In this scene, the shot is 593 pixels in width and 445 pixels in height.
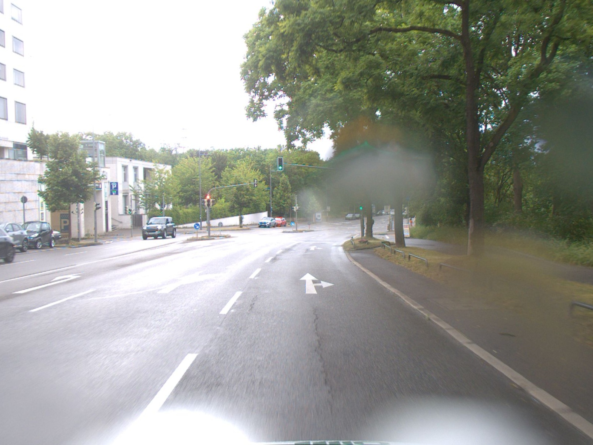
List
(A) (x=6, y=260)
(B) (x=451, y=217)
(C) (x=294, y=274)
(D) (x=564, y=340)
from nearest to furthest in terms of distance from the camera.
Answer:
(D) (x=564, y=340)
(C) (x=294, y=274)
(A) (x=6, y=260)
(B) (x=451, y=217)

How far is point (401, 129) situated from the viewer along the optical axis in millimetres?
25628

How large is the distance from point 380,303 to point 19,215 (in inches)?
1682

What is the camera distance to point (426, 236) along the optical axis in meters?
41.5

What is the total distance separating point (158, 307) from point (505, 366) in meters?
6.61

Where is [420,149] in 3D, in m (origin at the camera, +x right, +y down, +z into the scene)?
(5.93, -3.35, 28.54)

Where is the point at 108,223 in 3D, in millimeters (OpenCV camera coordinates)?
(-21851, 69, 70030)

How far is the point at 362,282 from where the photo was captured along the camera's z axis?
50.5 feet

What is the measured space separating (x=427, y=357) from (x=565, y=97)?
18.0 metres

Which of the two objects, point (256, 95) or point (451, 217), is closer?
point (256, 95)

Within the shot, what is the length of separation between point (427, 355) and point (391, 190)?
21.4 metres

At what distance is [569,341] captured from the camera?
7.39 m

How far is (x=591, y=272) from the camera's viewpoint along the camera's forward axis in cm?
1559

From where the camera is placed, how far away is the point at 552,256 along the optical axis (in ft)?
68.3

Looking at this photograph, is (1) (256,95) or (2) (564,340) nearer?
(2) (564,340)

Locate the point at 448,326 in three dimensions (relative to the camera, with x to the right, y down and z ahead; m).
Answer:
(2.17, 1.42, 8.51)

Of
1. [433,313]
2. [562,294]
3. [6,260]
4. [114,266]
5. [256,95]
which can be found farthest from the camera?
[256,95]

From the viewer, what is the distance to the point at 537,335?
7790mm

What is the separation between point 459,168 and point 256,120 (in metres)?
12.2

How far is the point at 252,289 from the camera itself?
1370cm

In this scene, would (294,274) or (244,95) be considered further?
(244,95)

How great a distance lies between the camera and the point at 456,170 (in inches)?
1316

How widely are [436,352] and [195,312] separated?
14.8 ft
